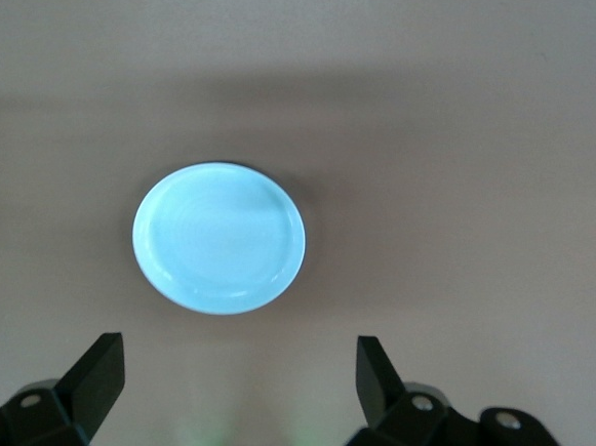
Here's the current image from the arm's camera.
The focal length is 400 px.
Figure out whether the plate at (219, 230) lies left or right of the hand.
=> left
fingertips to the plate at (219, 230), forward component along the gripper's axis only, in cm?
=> 27.7
